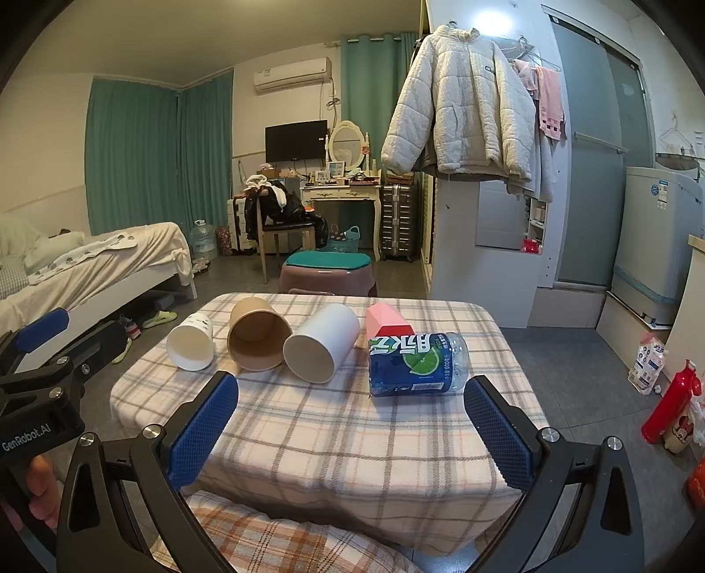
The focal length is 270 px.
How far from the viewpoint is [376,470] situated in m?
0.209

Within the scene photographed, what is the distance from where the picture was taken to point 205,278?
7.304ft

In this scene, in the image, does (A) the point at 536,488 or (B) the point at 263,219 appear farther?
(B) the point at 263,219

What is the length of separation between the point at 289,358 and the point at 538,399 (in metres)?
1.053

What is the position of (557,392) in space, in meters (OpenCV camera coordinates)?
(0.881, 0.414, 0.873)

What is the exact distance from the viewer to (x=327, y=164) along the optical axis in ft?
8.447

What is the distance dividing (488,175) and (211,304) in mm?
1183

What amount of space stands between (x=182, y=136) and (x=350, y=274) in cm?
381.0

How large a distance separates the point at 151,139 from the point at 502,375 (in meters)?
4.087

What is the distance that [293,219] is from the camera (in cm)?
192.9

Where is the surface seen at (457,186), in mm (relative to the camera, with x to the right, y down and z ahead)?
(484, -508, 1127)

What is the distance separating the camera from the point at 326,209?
2.642 m

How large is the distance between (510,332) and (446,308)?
110.6 centimetres

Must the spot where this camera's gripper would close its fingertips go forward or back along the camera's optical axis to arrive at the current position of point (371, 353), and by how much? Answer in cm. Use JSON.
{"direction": "forward", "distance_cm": 14.9}

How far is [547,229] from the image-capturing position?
1.137 meters

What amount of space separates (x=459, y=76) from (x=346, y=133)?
73.83 inches

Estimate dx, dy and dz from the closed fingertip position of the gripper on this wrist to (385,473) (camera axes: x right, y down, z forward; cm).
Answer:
(2.8, 12.3, 7.6)

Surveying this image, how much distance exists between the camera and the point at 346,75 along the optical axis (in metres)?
2.186

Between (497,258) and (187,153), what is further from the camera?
(187,153)

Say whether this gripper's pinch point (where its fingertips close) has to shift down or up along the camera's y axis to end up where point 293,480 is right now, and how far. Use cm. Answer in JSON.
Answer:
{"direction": "down", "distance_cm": 13.2}

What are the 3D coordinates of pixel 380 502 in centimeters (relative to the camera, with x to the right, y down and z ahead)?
(2.4, 18.5, 19.2)

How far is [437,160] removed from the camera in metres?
0.931

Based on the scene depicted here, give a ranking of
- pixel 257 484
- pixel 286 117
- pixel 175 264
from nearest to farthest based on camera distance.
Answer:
1. pixel 257 484
2. pixel 175 264
3. pixel 286 117

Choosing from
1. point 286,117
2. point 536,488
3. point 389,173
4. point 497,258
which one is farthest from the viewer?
point 286,117

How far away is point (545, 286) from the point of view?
4.137ft

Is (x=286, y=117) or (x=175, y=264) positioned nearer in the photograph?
(x=175, y=264)

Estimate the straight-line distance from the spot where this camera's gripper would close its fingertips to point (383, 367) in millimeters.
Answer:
152
